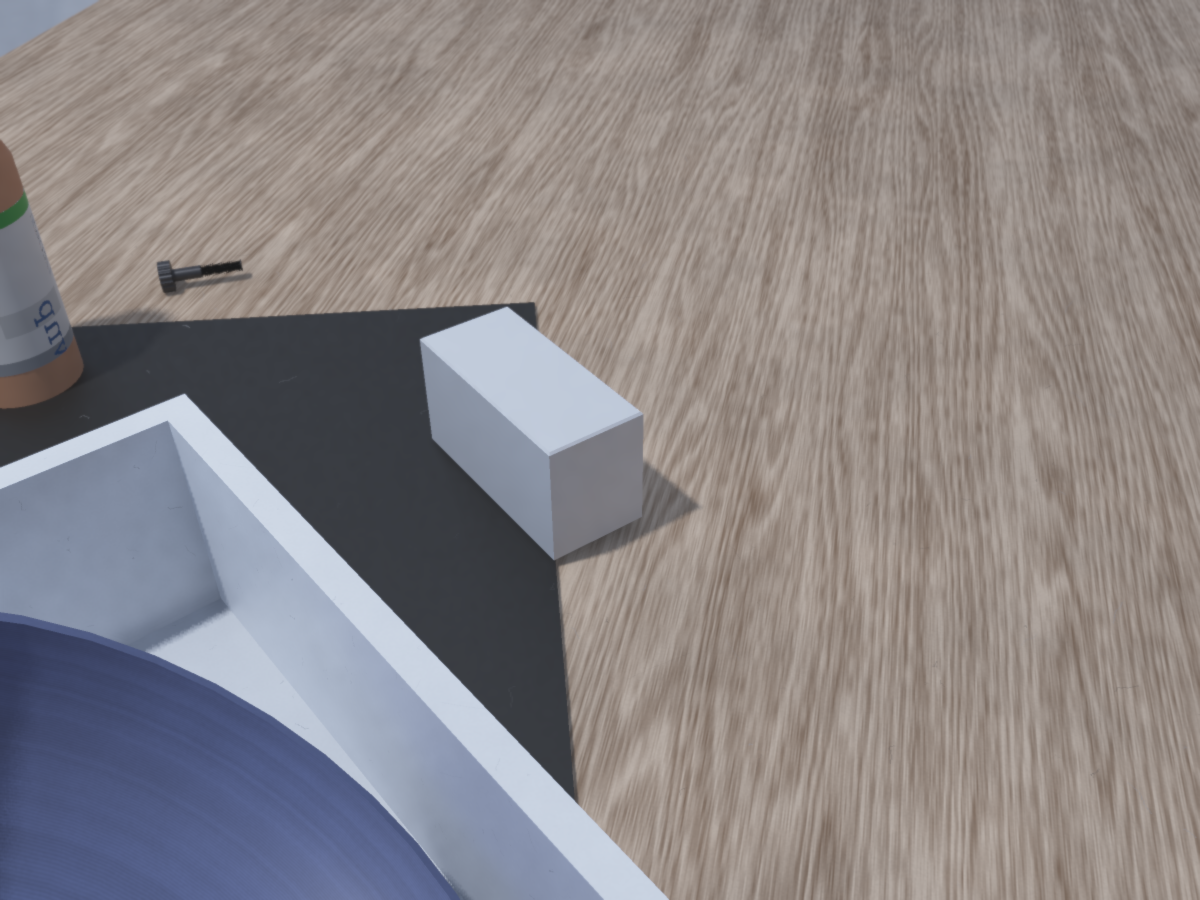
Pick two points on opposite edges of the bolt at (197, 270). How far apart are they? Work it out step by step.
True size ≈ 3.7 cm
Edge pixels: (159, 277), (241, 264)
Size in pixels = √((241 − 159)² + (277 − 264)²) = 83 px
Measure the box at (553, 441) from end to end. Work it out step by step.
True size ≈ 9.6 cm
Edge pixels: (442, 331), (632, 520)
Size in pixels = √((632 − 442)² + (520 − 331)²) = 268 px
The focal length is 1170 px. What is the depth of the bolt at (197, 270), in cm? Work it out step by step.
Depth = focal length × true size ÷ size in pixels = 1170 × 3.7 ÷ 83 = 52.2 cm
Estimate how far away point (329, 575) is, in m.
0.286
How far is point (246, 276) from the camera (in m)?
0.555
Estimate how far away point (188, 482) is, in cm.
34.8
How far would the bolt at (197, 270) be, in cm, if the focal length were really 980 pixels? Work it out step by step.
Depth = focal length × true size ÷ size in pixels = 980 × 3.7 ÷ 83 = 43.7 cm
